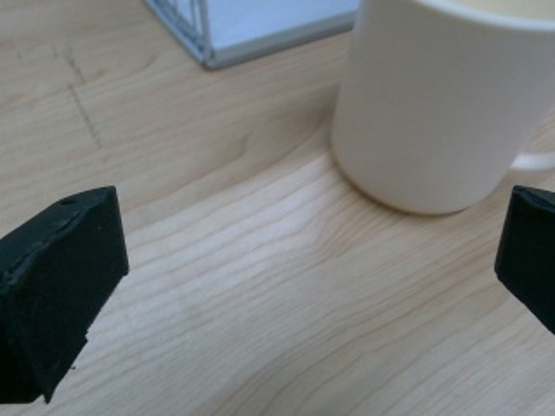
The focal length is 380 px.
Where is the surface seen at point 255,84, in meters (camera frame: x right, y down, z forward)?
(-0.013, -0.077, 0.233)

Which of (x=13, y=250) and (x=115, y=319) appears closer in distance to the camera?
(x=13, y=250)

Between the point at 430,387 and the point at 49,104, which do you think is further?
the point at 49,104

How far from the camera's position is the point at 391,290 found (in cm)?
15.3

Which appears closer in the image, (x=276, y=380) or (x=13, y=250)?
(x=13, y=250)

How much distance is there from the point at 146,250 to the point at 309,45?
0.600ft

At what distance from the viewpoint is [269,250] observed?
0.533 ft

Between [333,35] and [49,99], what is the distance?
19.0cm

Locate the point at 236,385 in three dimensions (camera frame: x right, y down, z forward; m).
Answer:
(-0.014, 0.062, 0.130)

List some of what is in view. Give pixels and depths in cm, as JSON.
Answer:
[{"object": "mug", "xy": [472, 96], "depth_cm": 12.5}]

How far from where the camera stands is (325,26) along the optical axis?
0.260m

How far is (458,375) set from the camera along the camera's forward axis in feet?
0.438

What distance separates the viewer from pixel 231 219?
6.74 inches

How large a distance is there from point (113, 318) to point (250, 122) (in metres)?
0.122

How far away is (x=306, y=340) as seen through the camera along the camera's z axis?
14.0 cm

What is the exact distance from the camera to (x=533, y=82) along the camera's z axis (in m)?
0.120

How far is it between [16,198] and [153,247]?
0.071 meters

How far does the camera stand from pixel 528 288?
0.075 metres
